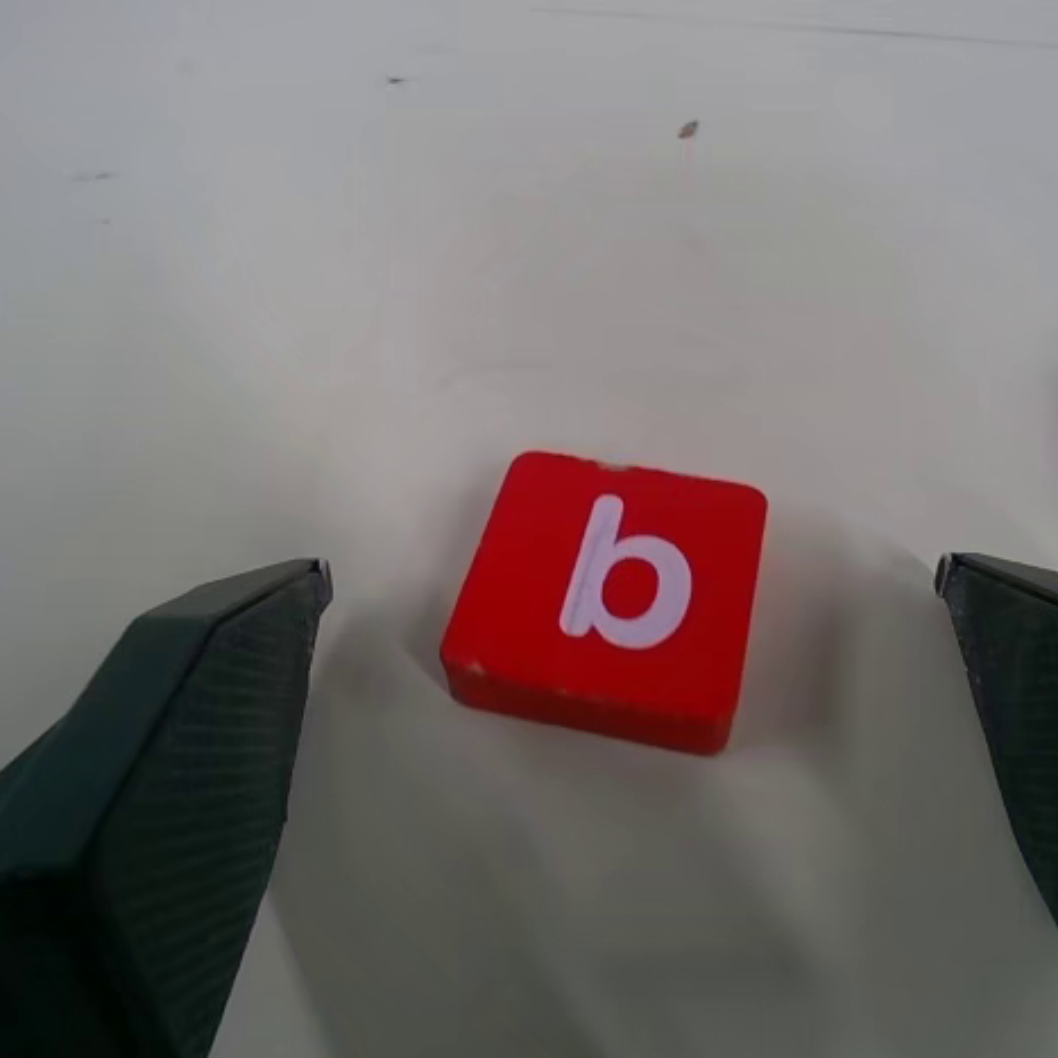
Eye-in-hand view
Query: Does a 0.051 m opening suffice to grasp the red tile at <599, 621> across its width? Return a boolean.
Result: true
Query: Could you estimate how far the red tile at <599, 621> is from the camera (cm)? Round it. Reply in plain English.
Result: Seen from the camera, the red tile at <599, 621> lies at a depth of 9 cm.
